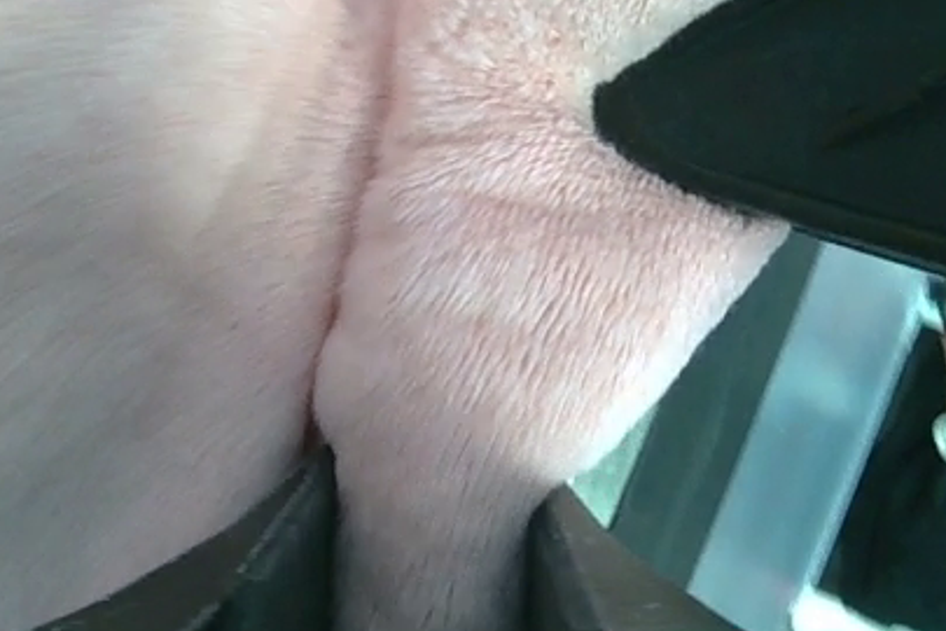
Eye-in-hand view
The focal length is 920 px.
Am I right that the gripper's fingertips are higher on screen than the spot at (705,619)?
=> Yes
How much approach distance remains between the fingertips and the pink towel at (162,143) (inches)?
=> Approximately 1.0 in
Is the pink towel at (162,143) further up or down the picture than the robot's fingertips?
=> Up
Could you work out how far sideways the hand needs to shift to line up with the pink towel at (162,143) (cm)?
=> 3.8 cm to the left
